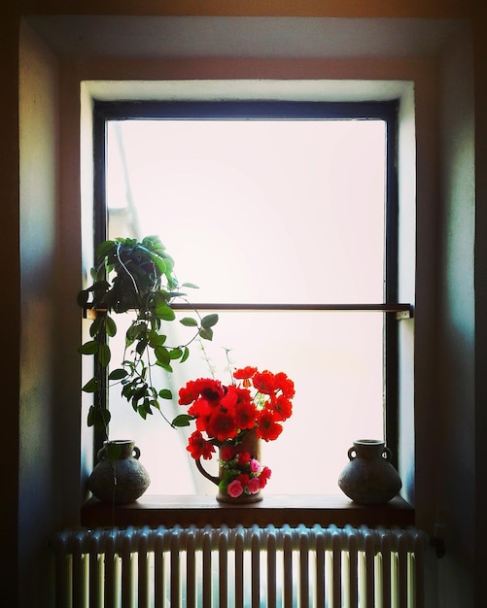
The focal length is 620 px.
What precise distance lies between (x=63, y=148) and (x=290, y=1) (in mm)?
820

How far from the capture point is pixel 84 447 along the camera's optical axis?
6.41 feet

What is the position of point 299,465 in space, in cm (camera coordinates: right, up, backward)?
(19, -56, -212)

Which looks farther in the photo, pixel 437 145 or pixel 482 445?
pixel 437 145

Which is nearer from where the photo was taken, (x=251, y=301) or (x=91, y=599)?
(x=91, y=599)

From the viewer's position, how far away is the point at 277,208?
2129 millimetres

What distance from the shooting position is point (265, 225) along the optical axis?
2129mm

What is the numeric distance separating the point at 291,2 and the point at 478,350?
1.06 meters

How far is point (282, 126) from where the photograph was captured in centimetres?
214

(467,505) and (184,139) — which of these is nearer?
(467,505)

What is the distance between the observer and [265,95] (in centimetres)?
208

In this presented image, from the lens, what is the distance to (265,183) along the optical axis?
213cm

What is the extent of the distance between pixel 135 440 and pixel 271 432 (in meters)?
0.52

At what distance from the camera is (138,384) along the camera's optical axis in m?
1.87

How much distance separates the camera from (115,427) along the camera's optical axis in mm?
2109

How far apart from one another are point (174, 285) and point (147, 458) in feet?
2.08

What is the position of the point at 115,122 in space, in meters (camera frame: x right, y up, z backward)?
(-0.44, 0.63, -2.13)

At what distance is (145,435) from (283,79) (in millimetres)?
1266

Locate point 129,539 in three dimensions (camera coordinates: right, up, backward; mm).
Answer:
(-326, -676, -1768)

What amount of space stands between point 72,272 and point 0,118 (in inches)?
20.0

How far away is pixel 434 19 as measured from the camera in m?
1.69
